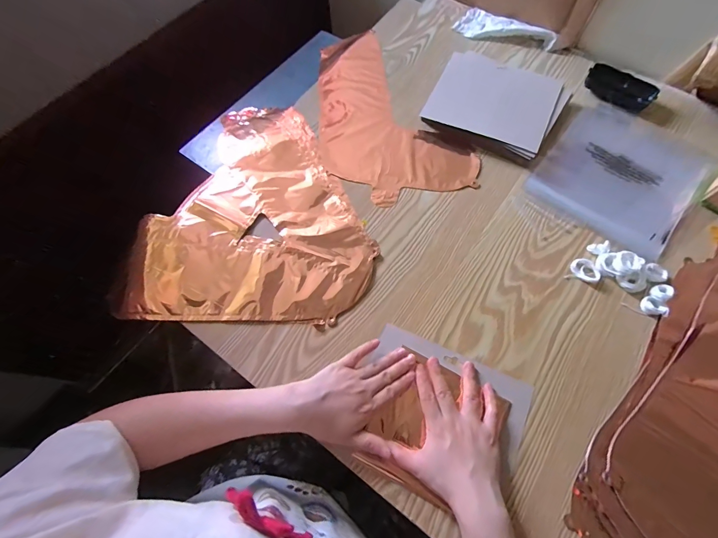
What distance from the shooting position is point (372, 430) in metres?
0.401

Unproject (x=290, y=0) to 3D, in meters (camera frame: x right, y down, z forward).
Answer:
(-0.216, -0.851, 1.110)

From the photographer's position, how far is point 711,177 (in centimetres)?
53.2

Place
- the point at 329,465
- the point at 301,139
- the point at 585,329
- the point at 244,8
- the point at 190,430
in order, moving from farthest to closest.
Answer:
1. the point at 244,8
2. the point at 301,139
3. the point at 329,465
4. the point at 585,329
5. the point at 190,430

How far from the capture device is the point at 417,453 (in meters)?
0.382

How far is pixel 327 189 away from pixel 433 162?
179 millimetres

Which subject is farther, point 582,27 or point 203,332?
point 582,27

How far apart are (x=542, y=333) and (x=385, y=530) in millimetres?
340

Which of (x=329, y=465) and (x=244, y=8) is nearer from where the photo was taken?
(x=329, y=465)

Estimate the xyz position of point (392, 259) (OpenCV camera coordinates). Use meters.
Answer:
(0.049, -0.014, 0.505)

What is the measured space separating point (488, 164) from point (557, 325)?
0.267m

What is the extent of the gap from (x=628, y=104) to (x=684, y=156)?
127 mm

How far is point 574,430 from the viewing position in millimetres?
405

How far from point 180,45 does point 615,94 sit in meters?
1.013

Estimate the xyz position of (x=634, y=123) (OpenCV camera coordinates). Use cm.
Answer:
(46.6, -24.6, 59.3)

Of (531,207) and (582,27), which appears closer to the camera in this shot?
(531,207)

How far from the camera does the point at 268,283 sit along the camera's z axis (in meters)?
0.494

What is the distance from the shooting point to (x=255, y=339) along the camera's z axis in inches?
18.28

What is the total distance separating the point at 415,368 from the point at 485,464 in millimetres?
122

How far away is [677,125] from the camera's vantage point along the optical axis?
587 millimetres

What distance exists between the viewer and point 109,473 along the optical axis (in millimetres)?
289

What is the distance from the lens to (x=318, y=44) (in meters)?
0.705

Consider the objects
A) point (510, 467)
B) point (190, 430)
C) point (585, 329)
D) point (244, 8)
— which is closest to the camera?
point (190, 430)
